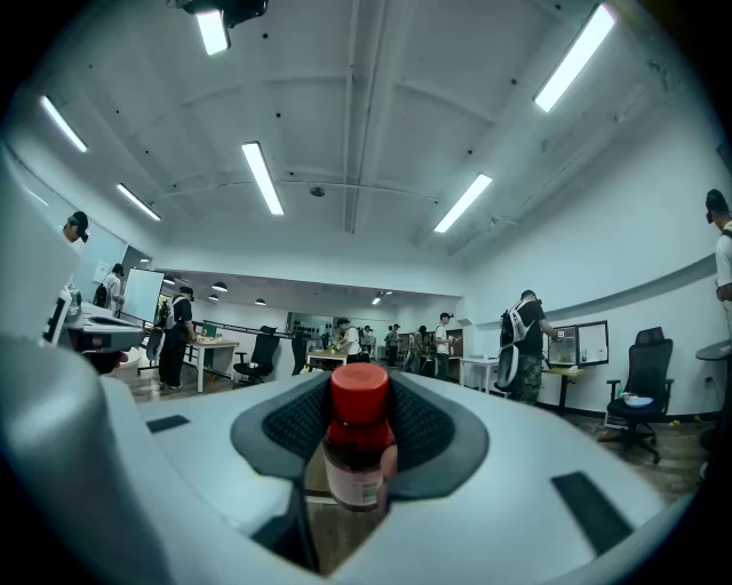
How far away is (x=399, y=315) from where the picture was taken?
19.278 feet

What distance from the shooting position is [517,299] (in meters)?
2.384

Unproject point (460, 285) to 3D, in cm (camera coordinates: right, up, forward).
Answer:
(223.0, 9.9, 371.1)

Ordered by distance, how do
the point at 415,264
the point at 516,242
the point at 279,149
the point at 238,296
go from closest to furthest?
1. the point at 279,149
2. the point at 516,242
3. the point at 415,264
4. the point at 238,296

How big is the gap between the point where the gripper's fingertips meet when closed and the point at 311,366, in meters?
2.758

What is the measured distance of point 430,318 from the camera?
5512 millimetres

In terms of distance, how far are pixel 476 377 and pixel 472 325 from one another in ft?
3.897

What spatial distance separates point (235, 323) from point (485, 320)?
719.6 centimetres

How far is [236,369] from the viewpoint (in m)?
2.152

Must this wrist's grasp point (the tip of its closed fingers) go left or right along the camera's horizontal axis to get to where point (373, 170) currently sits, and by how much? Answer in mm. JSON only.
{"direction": "right", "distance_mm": 136}

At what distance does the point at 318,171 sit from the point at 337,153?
0.483m

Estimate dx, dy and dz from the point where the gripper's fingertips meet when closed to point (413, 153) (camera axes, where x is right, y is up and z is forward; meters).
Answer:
(0.672, 1.896, 1.835)

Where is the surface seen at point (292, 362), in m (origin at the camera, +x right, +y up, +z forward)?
(-1.295, -1.322, 2.831)

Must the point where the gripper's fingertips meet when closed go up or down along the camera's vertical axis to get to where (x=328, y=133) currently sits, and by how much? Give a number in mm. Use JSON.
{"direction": "up", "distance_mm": 2080}

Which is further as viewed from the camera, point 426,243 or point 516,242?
point 426,243

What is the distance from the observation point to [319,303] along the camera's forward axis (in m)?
5.640

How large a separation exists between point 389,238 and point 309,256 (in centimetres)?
180.7

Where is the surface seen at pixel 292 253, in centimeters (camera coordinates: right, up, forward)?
(-152.6, 76.8, 345.4)

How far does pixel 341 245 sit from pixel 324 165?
65.08 inches

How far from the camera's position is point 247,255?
3.322 metres

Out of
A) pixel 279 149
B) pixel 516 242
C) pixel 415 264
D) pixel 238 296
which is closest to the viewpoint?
pixel 279 149

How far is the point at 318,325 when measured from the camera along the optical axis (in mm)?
5607

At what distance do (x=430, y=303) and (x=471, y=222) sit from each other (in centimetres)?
329.4

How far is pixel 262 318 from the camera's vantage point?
5208mm

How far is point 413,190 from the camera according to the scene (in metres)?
2.552

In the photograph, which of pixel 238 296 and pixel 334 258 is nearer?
pixel 334 258
